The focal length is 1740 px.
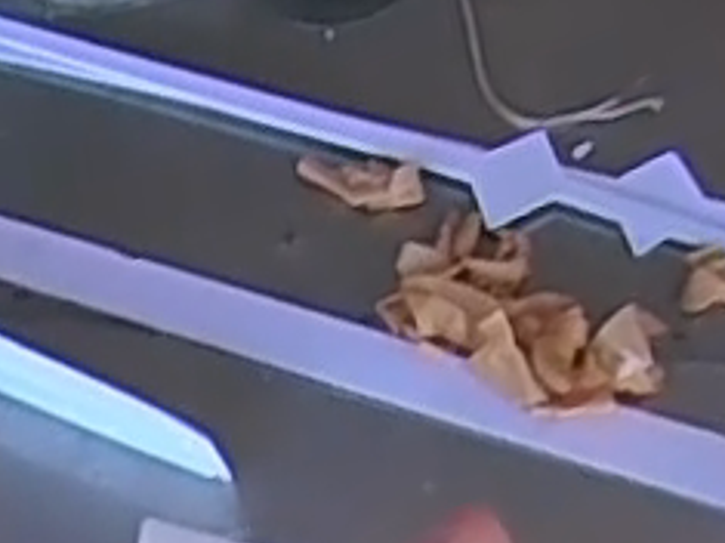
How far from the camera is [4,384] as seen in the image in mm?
724

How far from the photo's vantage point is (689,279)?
0.721 m

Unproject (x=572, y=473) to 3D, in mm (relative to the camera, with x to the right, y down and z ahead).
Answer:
(82, 79, 675)

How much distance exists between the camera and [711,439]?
67.7cm

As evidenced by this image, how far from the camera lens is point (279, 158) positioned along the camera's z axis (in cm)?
78.4

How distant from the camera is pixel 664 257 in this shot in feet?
2.405

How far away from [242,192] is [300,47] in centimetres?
7.7

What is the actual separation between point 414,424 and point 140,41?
0.249 meters

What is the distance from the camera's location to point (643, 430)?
0.677m

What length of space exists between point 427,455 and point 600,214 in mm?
136

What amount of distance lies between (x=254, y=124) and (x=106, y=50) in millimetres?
92

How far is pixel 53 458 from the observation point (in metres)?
0.716

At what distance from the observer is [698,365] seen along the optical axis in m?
0.715

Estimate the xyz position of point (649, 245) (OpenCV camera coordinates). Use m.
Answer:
(0.124, -0.011, 0.750)

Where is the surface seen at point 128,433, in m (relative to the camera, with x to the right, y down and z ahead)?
(-0.095, 0.066, 0.702)

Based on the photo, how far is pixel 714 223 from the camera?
0.754 metres
